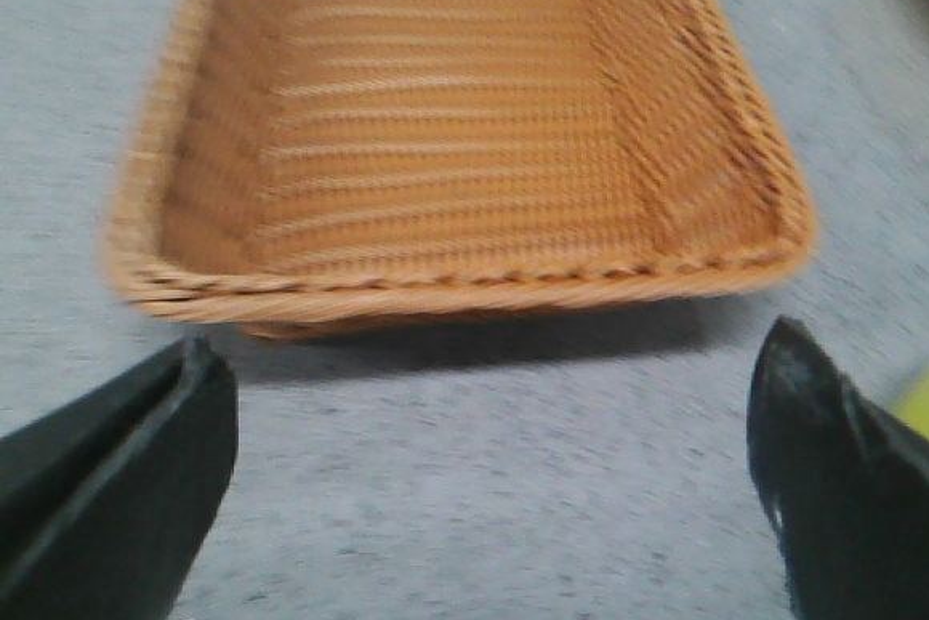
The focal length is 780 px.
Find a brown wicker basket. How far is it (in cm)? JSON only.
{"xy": [442, 96], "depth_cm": 39.3}
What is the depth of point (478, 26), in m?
0.436
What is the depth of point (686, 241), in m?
0.327
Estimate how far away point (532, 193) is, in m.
0.354
